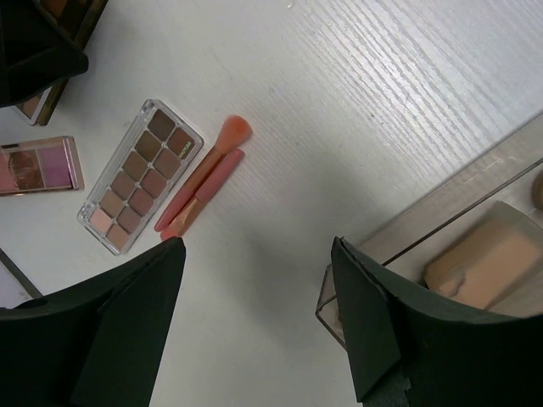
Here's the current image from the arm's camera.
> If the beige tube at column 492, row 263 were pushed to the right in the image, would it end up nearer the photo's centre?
No.
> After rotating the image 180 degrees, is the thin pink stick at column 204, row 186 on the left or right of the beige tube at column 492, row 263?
Right.
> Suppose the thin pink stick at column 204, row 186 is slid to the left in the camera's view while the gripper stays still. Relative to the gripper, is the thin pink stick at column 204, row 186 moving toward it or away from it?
Away from it.
